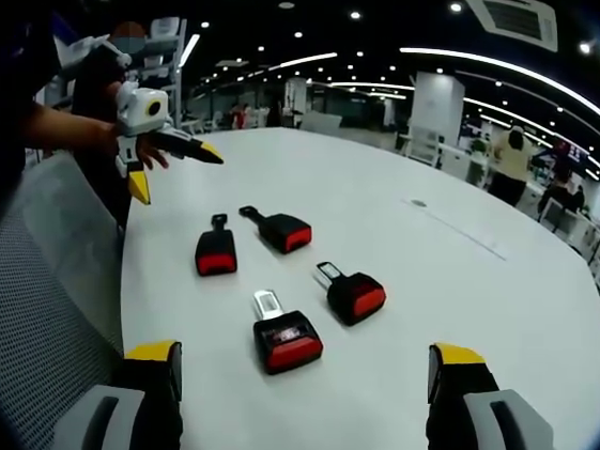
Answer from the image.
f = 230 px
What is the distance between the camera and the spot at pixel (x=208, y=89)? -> Around 5.219 meters.
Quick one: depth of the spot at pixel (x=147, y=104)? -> Somewhere near 0.235 meters.
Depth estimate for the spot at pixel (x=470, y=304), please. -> Its depth is about 0.234 meters.
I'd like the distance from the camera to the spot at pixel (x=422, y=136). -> I'd estimate 2.821 meters.
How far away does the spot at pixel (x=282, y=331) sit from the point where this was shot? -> Somewhere near 0.170 meters.
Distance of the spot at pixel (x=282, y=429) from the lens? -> Looks like 0.119 meters.
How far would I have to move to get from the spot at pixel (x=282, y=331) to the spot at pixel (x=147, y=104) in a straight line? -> About 0.338 meters.
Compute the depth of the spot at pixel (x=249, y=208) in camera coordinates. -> I'd say 0.409 meters.
